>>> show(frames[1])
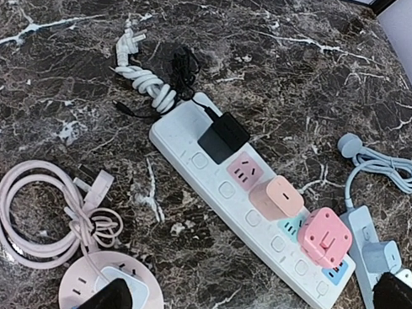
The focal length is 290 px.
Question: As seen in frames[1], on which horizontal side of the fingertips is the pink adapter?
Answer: right

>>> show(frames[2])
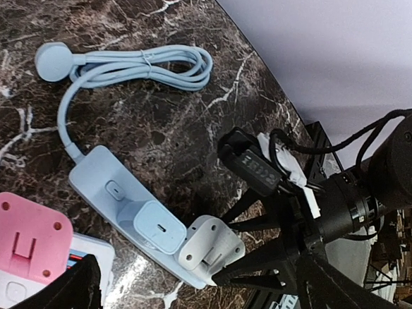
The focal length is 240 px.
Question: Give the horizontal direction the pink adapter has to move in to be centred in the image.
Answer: right

